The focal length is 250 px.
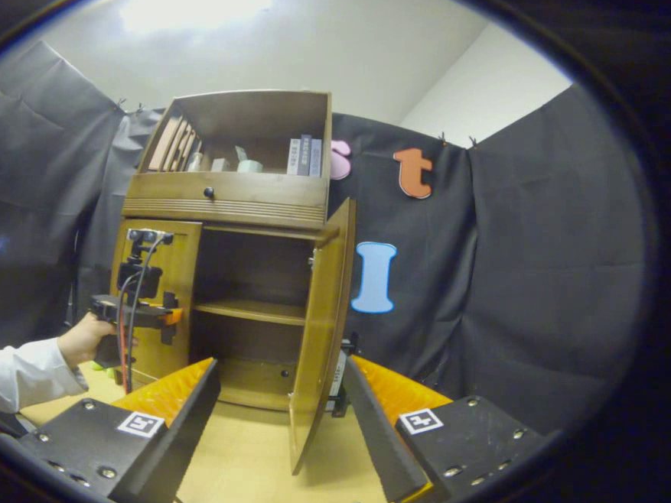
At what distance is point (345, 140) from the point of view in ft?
3.446

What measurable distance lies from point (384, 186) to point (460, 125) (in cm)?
90.0

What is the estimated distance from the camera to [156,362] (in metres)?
0.442

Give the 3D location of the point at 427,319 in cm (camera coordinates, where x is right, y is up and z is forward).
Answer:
(40.1, -31.6, 95.3)

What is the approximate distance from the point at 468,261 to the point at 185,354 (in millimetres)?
1130

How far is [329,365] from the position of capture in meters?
0.269

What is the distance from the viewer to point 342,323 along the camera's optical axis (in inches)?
10.83

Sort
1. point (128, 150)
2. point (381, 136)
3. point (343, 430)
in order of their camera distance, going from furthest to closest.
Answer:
1. point (381, 136)
2. point (128, 150)
3. point (343, 430)

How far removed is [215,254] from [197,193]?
0.388m

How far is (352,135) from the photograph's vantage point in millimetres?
1059

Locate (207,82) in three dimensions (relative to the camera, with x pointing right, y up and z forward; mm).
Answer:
(-818, 1446, 1200)

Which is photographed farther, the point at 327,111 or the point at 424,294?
the point at 424,294

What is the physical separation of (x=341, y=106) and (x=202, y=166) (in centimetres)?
157.7

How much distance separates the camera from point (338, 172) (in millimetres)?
1009

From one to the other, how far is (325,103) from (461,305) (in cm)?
106.2

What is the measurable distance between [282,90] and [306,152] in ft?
0.917

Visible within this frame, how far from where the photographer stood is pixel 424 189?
1051mm

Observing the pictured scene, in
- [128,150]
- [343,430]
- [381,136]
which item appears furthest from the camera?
[381,136]

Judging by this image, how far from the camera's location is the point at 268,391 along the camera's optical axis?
0.599 m

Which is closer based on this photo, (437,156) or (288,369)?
(288,369)

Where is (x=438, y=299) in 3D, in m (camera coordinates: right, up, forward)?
(0.452, -0.221, 0.971)

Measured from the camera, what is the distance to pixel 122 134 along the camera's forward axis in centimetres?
70.7
